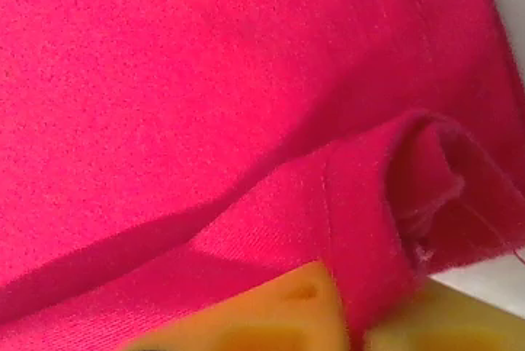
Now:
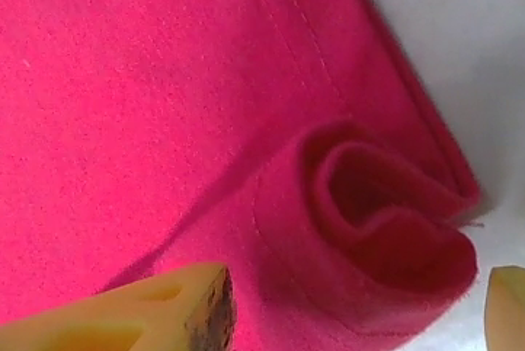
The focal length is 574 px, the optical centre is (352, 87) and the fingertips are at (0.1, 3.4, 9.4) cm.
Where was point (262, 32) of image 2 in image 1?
[364, 11]
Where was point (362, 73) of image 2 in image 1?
[473, 79]
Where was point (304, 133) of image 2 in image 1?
[398, 124]
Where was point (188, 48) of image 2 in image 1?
[267, 11]
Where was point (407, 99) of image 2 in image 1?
[515, 116]
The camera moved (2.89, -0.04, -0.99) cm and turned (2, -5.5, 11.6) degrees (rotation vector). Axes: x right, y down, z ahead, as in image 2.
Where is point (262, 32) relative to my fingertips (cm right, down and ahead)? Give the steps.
Same point in image 1: (364, 11)
Lens distortion: small
Without the rotation = (364, 11) rotated by (-2, 5.5, -11.6) degrees = (405, 24)
Parallax in x = 405 - 262 = 143 px
Pixels from centre = 405 - 352 = 53 px
Depth = (focal length · move right - pixels from centre · move ahead) / parallax = (574 · 2.89 - 53 · (-0.99)) / 143 = (1658.86 - (-52.47)) / 143 = 1711.33 / 143 = 12.0 cm
Right of the camera = (x - centre x) · depth / focal length = (262 - 352) · 12.0 / 574 = -1.9 cm
Down from the camera = (y - centre y) · depth / focal length = (32 - 87) · 12.0 / 574 = -1.1 cm
Offset = (right, down, depth) - fingertips = (-1.9, -1.1, 12.0) - (0.1, 3.4, 9.4) = (-2.0, -4.5, 2.6) cm
Would the fingertips close on that exact spot? no
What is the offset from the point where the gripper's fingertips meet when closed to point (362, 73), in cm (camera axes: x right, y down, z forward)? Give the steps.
Same point in image 1: (473, 79)
Lens distortion: small
Without the rotation = (473, 79) rotated by (-2, 5.5, -11.6) degrees = (529, 69)
Parallax in x = 529 - 362 = 167 px
Pixels from centre = 529 - 352 = 177 px
Depth = (focal length · move right - pixels from centre · move ahead) / parallax = (574 · 2.89 - 177 · (-0.99)) / 167 = (1658.86 - (-175.23)) / 167 = 1834.09 / 167 = 11.0 cm
Right of the camera = (x - centre x) · depth / focal length = (362 - 352) · 11.0 / 574 = 0.2 cm
Down from the camera = (y - centre y) · depth / focal length = (73 - 87) · 11.0 / 574 = -0.3 cm
Offset = (right, down, depth) - fingertips = (0.2, -0.3, 11.0) - (0.1, 3.4, 9.4) = (0.1, -3.7, 1.6) cm
Would the fingertips close on that exact spot? no
